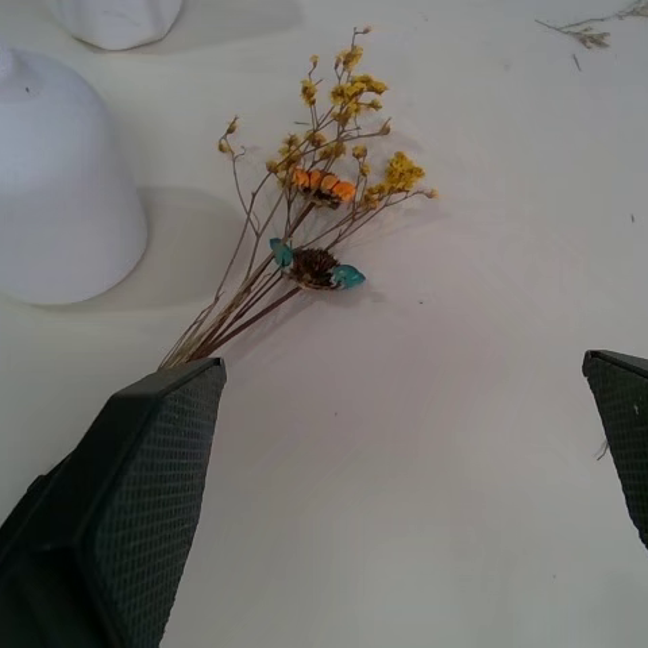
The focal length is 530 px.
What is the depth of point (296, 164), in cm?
29.0
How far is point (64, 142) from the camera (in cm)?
18.1
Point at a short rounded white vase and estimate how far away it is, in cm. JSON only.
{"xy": [42, 208], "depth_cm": 18.4}
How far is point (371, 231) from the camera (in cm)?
29.9
